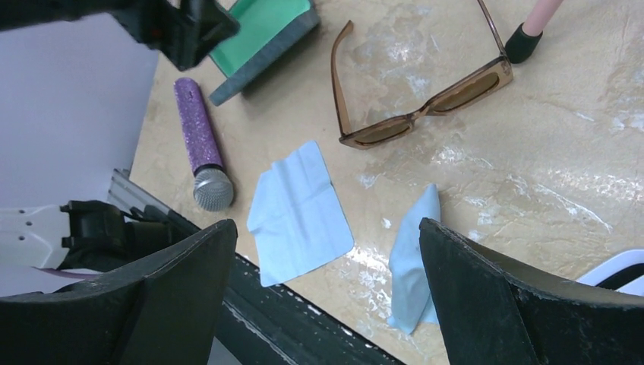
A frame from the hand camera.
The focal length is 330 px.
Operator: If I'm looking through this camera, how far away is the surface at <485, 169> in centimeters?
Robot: 26.0 cm
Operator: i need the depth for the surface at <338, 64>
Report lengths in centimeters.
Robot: 36.5 cm
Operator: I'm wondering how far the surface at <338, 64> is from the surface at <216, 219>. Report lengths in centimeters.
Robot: 27.1 cm
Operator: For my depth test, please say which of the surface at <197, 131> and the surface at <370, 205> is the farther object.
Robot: the surface at <197, 131>
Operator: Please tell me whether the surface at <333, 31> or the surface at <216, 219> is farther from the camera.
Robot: the surface at <216, 219>
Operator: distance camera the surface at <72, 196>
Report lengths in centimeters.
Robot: 65.8 cm
